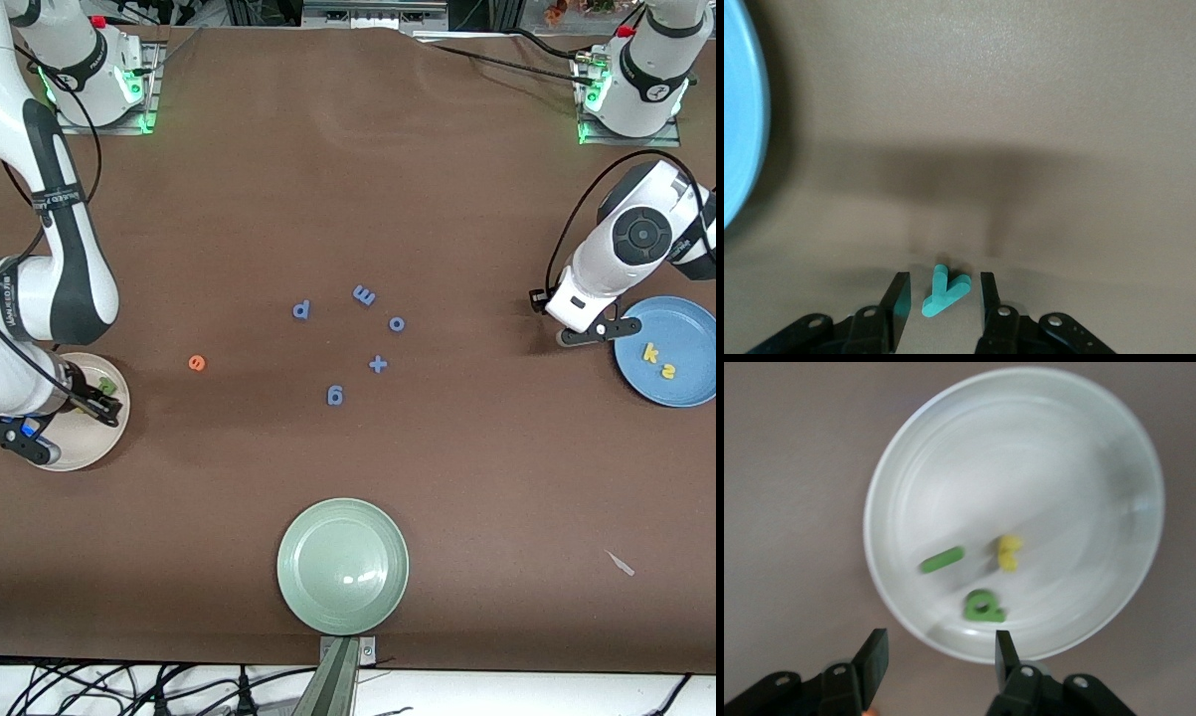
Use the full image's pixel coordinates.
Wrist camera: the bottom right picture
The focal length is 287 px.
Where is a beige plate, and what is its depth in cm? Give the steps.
Position in the image: (1056, 466)
Opposite edges: (863, 526), (1164, 502)
Size in pixels = sqrt((1164 - 863)^2 + (526 - 502)^2) = 302 px
Real size ≈ 19.7 cm
Depth = focal length * real size / size in pixels = 287 * 19.7 / 302 = 18.7 cm
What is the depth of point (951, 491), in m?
0.196
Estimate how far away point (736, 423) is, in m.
0.178
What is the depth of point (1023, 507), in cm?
20.4
